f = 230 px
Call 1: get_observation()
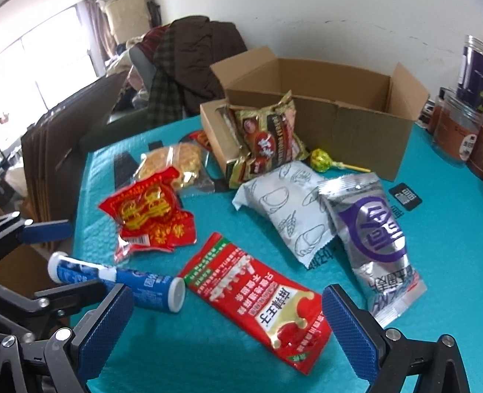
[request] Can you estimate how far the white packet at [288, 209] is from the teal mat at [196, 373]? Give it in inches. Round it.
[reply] 6 in
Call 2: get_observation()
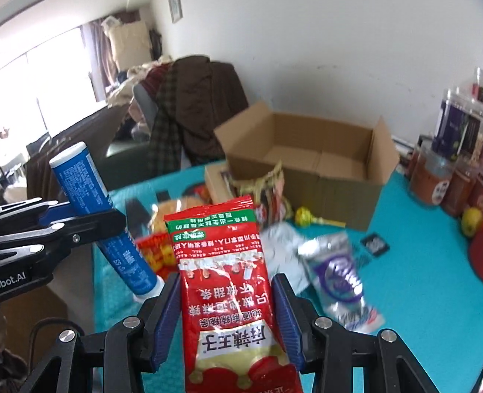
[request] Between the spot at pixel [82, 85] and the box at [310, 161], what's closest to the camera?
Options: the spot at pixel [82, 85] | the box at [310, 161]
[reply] the box at [310, 161]
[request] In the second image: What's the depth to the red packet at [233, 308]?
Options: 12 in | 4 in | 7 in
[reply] 4 in
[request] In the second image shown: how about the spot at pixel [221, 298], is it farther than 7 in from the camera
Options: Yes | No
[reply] No
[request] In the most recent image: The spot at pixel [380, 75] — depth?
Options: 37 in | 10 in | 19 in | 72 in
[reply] 19 in
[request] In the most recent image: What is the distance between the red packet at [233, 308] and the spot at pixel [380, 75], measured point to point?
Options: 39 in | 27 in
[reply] 27 in
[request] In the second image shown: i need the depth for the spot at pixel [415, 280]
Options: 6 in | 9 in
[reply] 9 in
